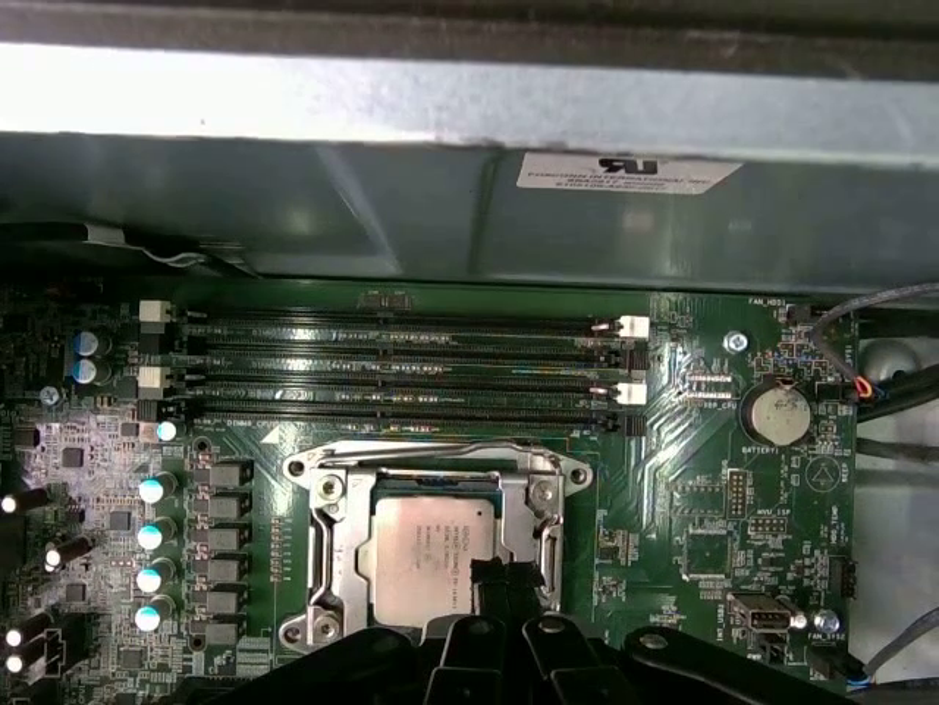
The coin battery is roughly 24 millimeters across.
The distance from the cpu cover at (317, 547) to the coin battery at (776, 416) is 157 millimeters.
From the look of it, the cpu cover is 188 millimeters from the camera.
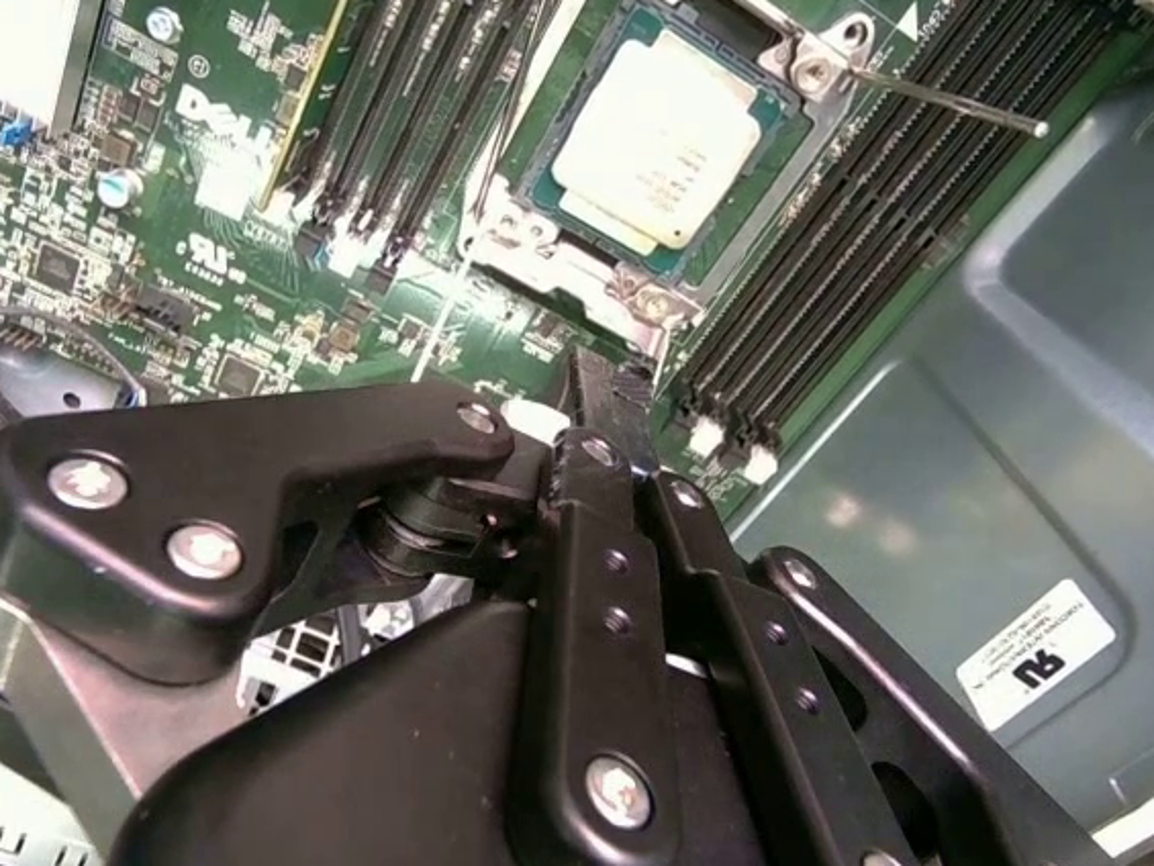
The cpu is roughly 42 millimeters across.
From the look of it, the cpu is 202 millimeters from the camera.
